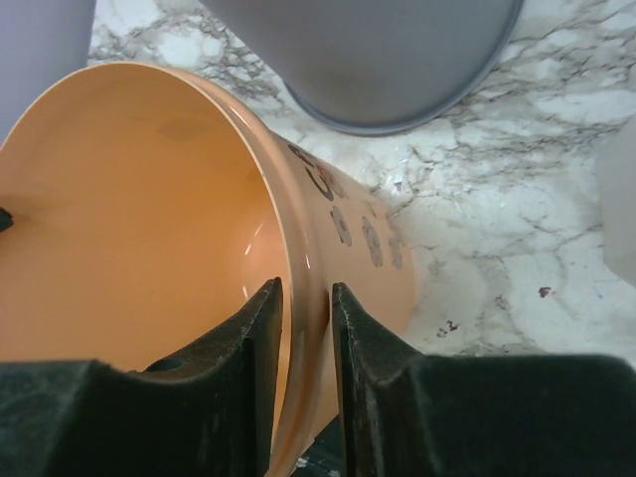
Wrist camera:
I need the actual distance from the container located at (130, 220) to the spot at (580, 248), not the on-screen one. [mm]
344 millimetres
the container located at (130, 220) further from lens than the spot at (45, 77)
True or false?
false
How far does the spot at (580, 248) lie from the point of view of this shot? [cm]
30.3 centimetres
